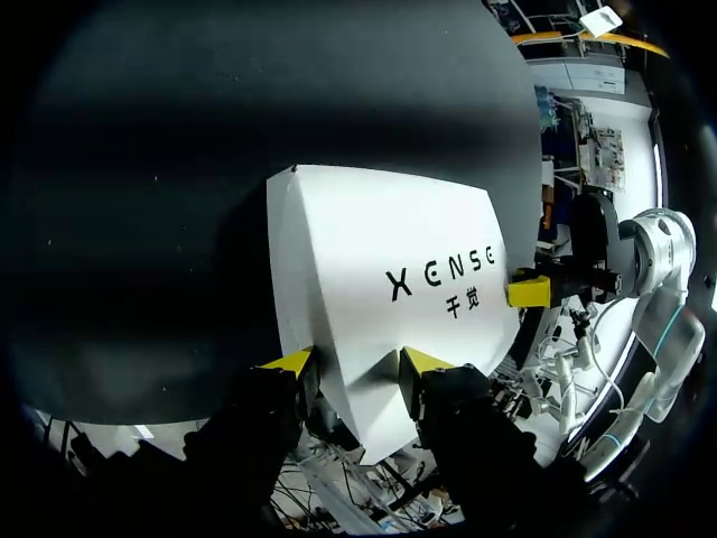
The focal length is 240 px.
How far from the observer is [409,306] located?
0.383ft

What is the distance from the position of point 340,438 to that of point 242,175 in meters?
1.035

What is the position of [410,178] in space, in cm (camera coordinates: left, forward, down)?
(-3.0, 13.2, -5.0)

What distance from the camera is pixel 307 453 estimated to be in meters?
0.744

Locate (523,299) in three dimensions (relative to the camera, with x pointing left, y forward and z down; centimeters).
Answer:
(-13.7, 16.3, 3.1)

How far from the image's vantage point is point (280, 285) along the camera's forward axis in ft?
0.411

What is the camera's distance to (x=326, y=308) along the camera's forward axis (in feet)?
0.309

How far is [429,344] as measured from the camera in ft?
0.413

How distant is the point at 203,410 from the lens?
0.133m

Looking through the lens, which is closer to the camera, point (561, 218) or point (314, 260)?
point (314, 260)

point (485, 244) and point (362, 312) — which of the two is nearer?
point (362, 312)

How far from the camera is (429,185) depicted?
0.145m

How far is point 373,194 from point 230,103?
0.351 feet

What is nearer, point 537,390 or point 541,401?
point 541,401

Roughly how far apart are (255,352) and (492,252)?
20.2 cm

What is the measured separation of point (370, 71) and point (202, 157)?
146 millimetres

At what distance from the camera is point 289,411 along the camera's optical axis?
6.6 centimetres
